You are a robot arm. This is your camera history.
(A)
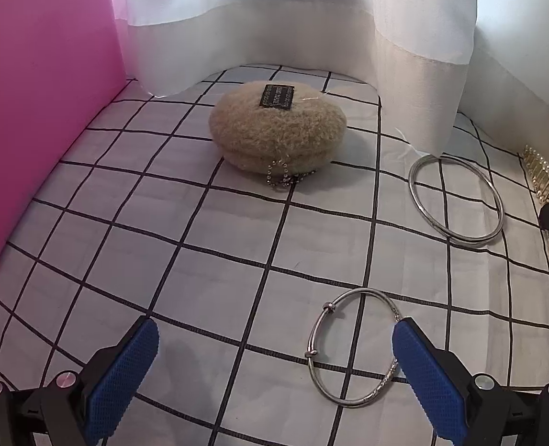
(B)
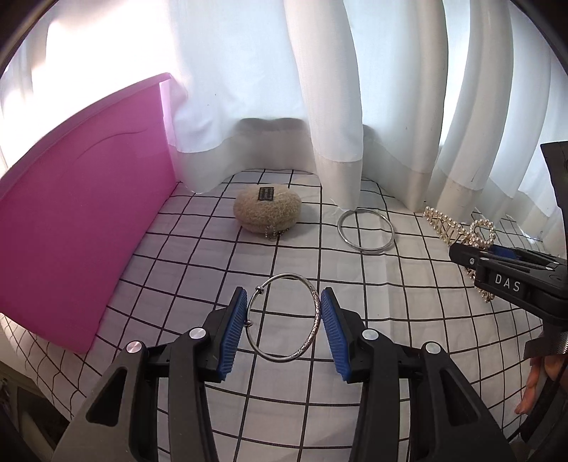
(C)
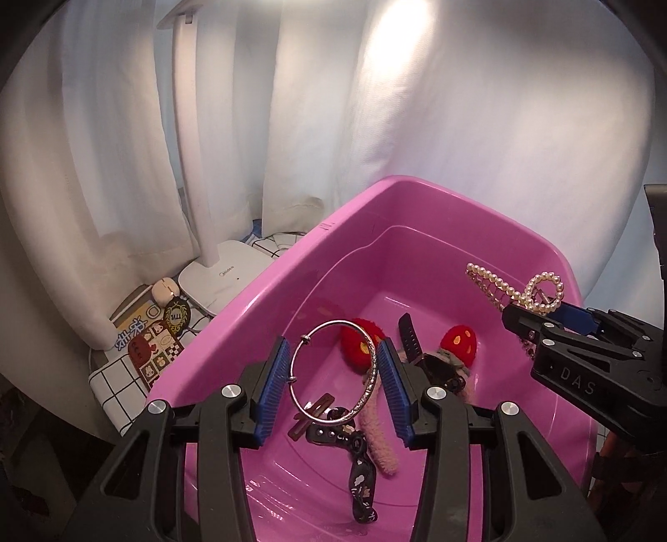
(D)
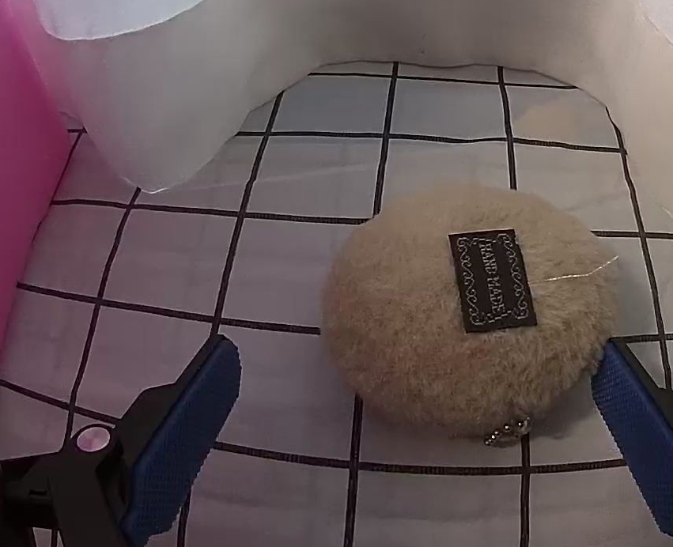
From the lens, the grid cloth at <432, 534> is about 12 cm away.
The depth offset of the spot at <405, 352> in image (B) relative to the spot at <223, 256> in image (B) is -17 cm.
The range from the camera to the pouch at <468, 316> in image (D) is 10 cm.
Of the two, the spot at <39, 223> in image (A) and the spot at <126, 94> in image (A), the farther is the spot at <126, 94> in image (A).
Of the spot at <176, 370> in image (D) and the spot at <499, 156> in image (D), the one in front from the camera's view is the spot at <176, 370> in image (D).
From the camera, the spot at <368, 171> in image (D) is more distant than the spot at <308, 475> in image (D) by 4 cm.
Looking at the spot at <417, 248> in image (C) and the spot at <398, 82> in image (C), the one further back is the spot at <417, 248> in image (C).
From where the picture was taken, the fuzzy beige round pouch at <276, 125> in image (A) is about 14 cm away.
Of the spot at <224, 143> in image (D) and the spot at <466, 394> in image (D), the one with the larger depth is the spot at <224, 143> in image (D).
